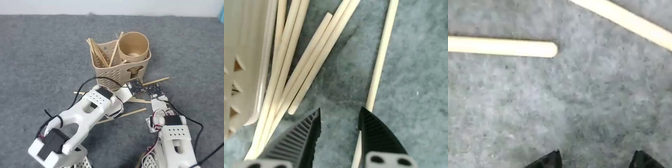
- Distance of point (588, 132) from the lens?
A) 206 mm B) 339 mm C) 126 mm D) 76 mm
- C
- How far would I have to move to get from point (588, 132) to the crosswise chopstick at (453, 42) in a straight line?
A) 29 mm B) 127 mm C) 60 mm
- C
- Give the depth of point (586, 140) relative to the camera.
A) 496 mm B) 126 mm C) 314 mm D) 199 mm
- B
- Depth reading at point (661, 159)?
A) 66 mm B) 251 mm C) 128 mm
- C
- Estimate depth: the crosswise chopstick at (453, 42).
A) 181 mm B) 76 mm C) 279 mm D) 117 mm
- D
